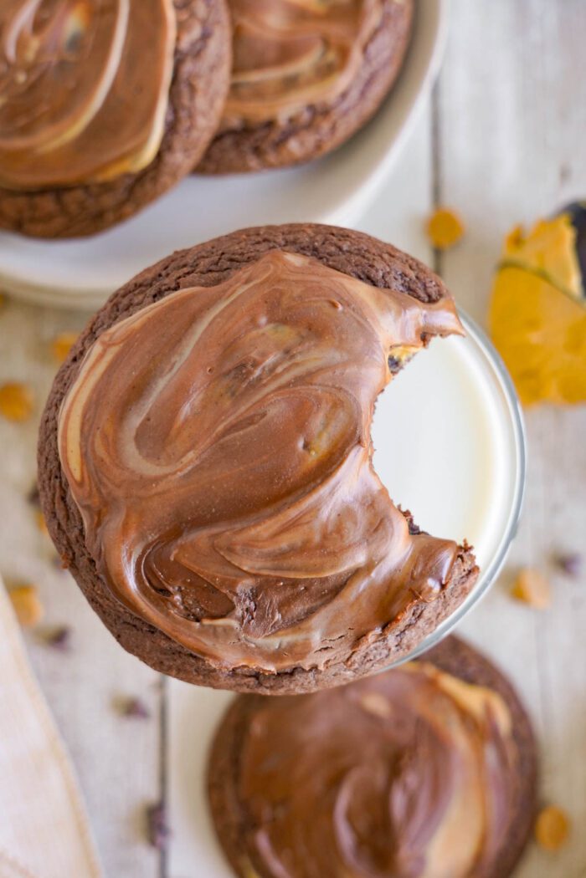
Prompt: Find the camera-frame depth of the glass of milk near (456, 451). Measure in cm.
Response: 27.4 cm.

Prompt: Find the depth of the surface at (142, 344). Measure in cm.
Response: 23.5 cm.

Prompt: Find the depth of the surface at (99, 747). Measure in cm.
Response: 33.7 cm.

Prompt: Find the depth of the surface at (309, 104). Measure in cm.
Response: 30.5 cm.

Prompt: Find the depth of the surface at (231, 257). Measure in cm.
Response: 24.7 cm.

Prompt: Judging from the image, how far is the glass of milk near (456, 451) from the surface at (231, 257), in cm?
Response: 5.9 cm.

